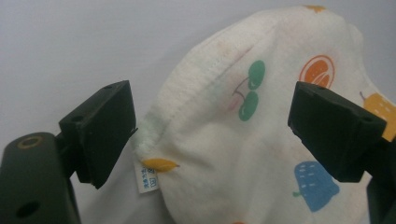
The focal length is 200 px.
How long would a straight line from the cloth seen at (252, 140) to the surface at (109, 42) be? Answer in centimeters.
approx. 11.0 centimeters
the depth at the surface at (83, 32)? Answer in centimeters.
approx. 13.2 centimeters
What distance separates the surface at (109, 42) from the camera? Answer in centimeters.
approx. 13.3 centimeters
How far away from the viewer does the surface at (386, 112) sit? Answer in centimeters.
approx. 13.3 centimeters
Length of the straight line joining the surface at (386, 112) and the surface at (83, 32)? Answer in centimeters.
approx. 20.7 centimeters
